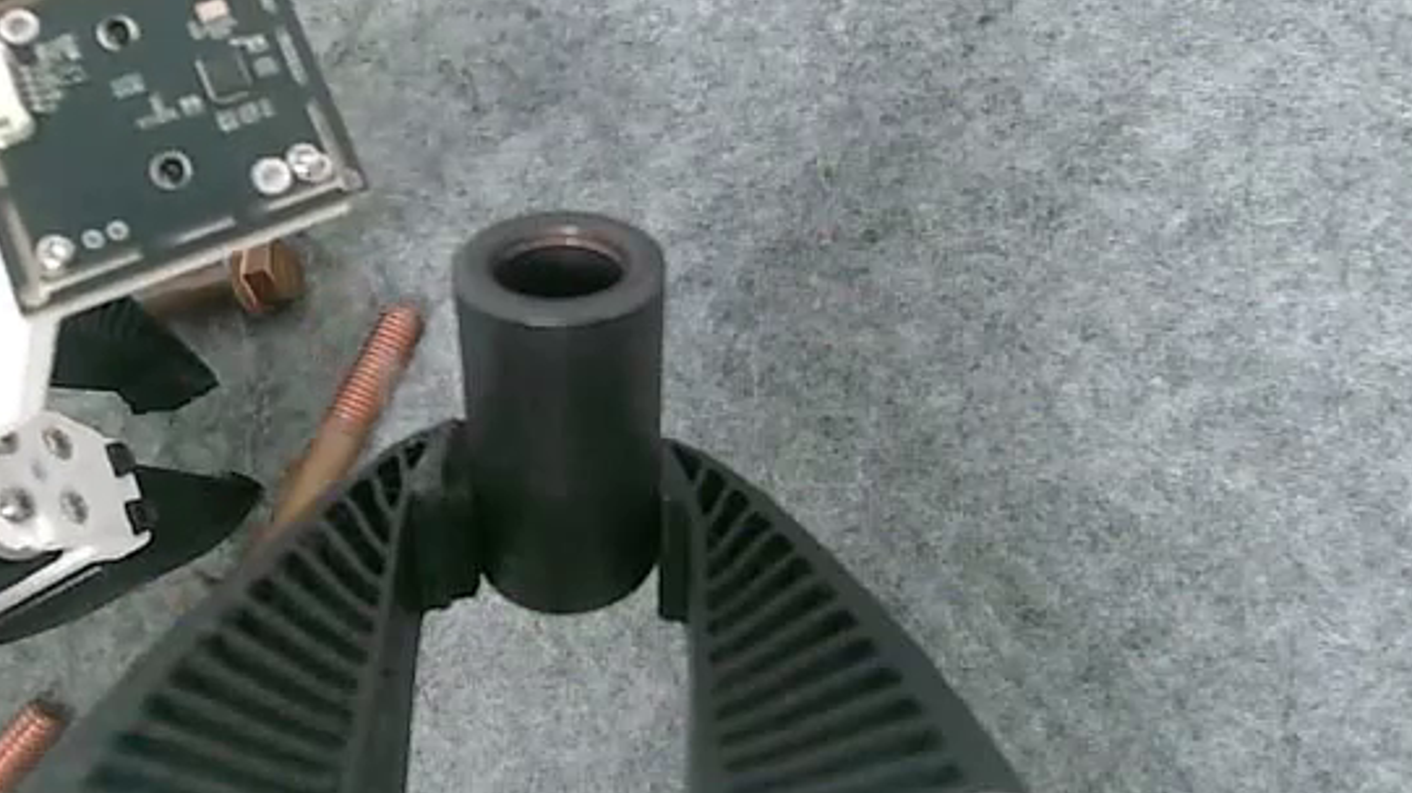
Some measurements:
object length the black sleeve at (557,389) (mm):
43
